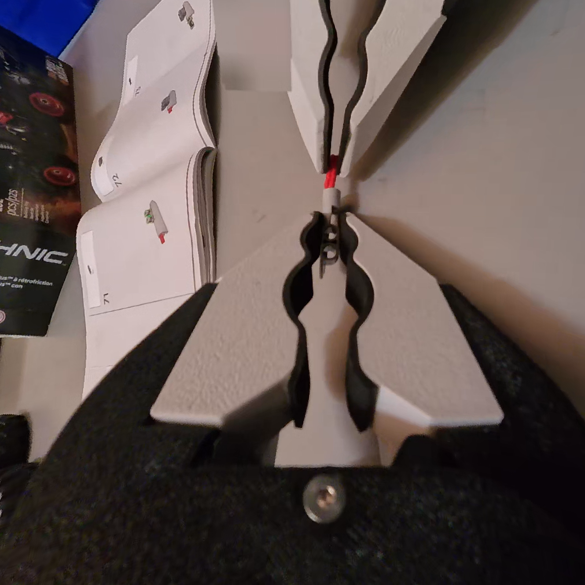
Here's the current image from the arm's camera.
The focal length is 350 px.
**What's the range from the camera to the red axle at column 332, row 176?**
Looks like 0.143 m.

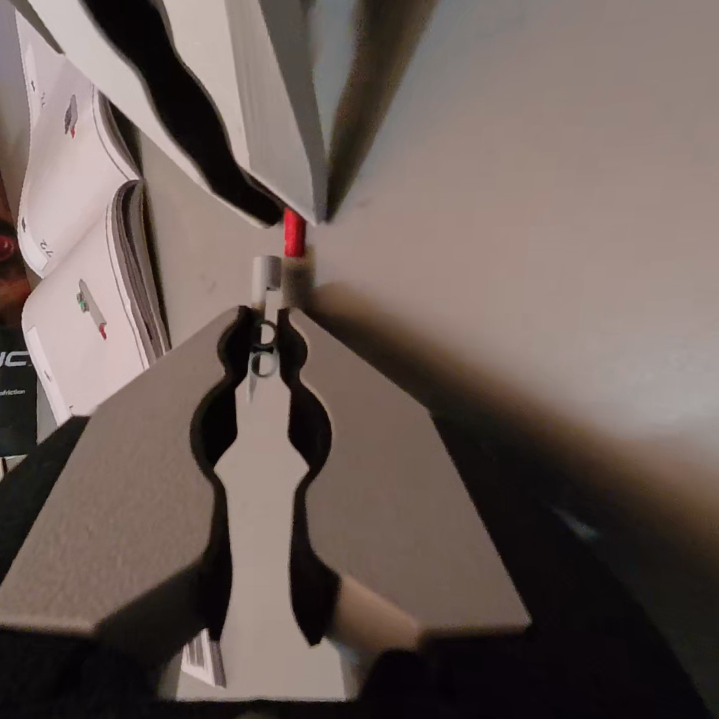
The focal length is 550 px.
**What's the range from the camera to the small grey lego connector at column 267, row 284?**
Looks like 0.141 m.

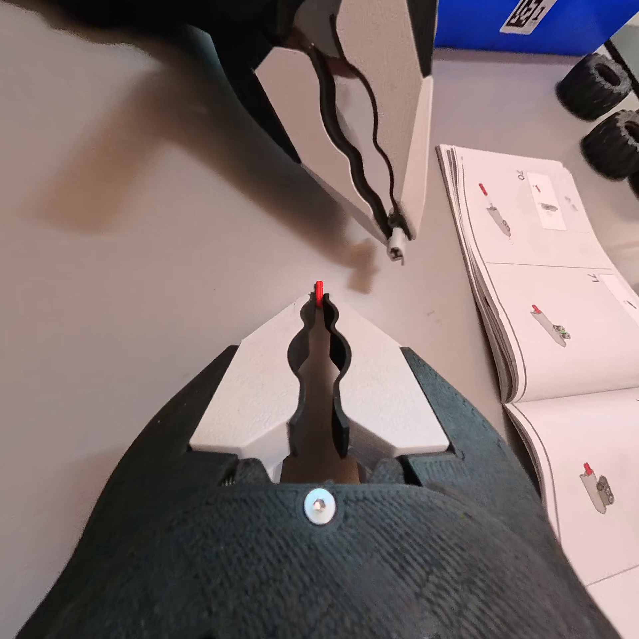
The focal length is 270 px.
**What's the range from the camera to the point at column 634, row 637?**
Looks like 0.142 m.

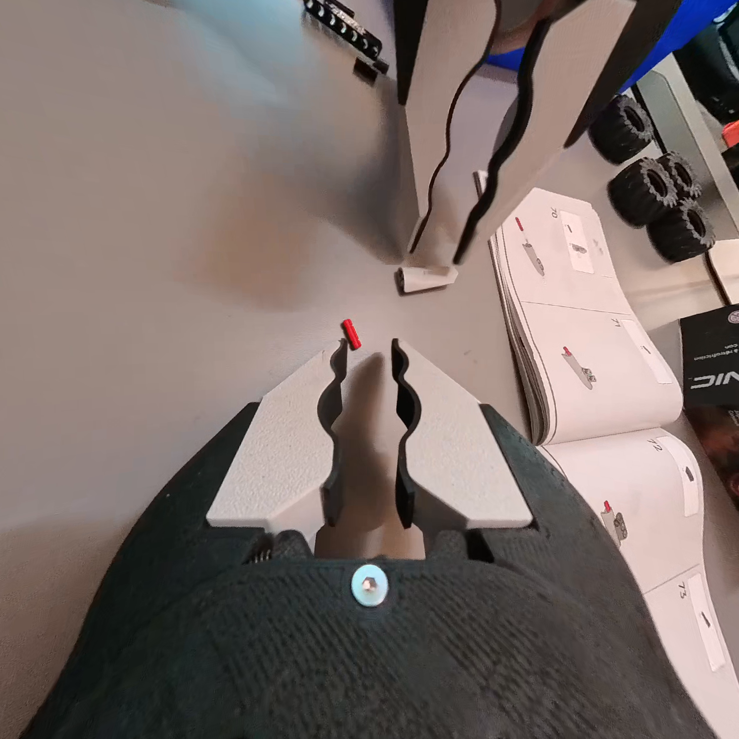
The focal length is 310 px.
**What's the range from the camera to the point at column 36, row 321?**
Looks like 0.115 m.

